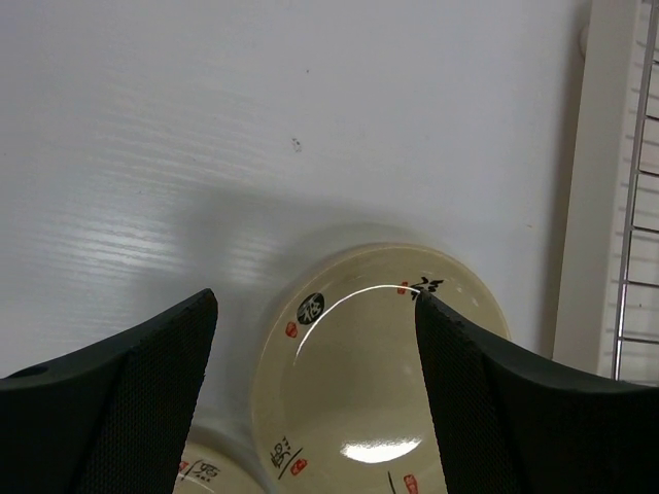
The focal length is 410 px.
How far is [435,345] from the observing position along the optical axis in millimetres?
119

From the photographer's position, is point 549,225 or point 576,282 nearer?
point 576,282

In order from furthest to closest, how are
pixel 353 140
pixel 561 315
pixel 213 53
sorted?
1. pixel 561 315
2. pixel 353 140
3. pixel 213 53

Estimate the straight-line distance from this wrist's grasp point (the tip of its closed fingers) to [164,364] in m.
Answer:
0.060

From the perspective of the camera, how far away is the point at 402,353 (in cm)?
22.7

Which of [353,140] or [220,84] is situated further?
[353,140]

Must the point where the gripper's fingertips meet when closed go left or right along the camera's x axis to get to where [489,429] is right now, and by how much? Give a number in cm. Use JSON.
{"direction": "right", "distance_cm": 3.7}

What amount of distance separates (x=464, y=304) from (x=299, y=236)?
10.4cm

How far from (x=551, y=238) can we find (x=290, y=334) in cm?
18.0

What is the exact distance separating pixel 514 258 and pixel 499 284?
0.019m

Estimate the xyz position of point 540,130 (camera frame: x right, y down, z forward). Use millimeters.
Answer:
(135, -77, 257)

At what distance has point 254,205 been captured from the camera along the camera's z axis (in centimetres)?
20.5

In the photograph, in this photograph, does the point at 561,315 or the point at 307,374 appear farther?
the point at 561,315

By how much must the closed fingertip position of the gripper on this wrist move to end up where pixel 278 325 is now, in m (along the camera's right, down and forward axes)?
(-0.019, 0.020, 0.049)

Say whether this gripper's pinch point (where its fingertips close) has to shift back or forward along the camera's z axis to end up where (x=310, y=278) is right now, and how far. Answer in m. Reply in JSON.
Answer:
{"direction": "forward", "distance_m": 0.052}

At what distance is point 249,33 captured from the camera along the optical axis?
0.203m

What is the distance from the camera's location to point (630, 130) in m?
0.216

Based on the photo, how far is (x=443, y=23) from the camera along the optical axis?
0.236 m

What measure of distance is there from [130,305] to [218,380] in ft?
0.183

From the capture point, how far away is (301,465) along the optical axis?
0.206 metres

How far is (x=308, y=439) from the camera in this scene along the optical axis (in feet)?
0.687

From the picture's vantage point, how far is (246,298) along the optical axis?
203 millimetres

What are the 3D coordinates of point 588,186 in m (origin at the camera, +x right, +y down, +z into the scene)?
(0.149, -0.037, 0.231)

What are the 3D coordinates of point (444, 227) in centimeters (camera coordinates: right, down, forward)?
(6.7, -1.3, 23.7)

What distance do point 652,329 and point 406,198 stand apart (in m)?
0.187

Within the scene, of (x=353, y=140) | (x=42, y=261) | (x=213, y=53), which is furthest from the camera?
(x=353, y=140)

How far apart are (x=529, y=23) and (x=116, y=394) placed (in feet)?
0.982
